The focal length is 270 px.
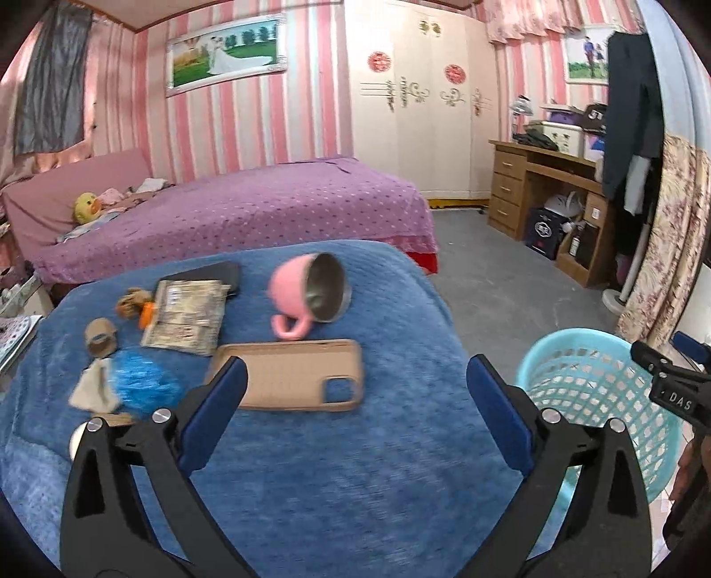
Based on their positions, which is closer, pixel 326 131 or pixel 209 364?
pixel 209 364

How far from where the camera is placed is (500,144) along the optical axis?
1720 millimetres

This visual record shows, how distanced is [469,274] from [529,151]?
1070mm

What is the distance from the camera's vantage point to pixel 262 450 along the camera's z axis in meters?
0.174

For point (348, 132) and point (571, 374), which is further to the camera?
point (348, 132)

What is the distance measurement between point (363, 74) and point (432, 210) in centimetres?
141.5

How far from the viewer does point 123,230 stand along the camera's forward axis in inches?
35.10

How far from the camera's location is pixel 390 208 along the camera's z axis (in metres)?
1.010

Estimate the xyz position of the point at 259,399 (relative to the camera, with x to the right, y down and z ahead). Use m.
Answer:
(-0.084, 0.102, 0.214)

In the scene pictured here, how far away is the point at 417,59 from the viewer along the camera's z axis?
5.958ft

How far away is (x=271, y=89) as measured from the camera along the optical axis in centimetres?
219.7

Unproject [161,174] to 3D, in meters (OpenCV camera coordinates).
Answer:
(-2.152, -1.194, 2.310)

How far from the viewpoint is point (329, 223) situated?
993 millimetres

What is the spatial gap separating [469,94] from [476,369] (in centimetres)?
288.8

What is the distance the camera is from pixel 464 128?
2.203m

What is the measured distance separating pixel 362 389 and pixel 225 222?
2.930 ft

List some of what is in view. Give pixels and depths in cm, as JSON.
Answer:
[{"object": "blue blanket", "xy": [333, 489], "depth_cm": 14.8}]

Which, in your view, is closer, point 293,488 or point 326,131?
point 293,488
